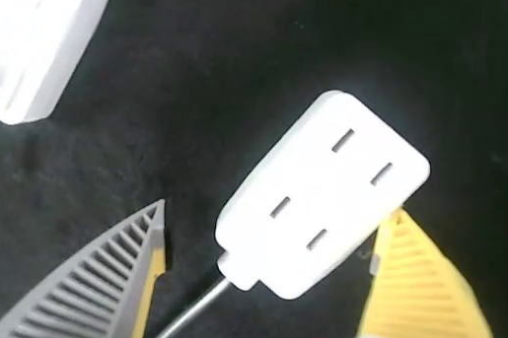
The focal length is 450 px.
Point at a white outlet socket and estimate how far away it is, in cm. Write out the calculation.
Position in the image: (322, 194)
Edges: (237, 287), (385, 123)
Apparent size = sqrt((385 - 237)^2 + (287 - 123)^2) = 221 px
Actual size: about 5.6 cm
Distance = focal length * actual size / apparent size = 450 * 5.6 / 221 = 11.4 cm
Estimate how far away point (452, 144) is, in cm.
12.4
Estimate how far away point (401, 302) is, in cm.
9.3
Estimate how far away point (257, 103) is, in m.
0.13
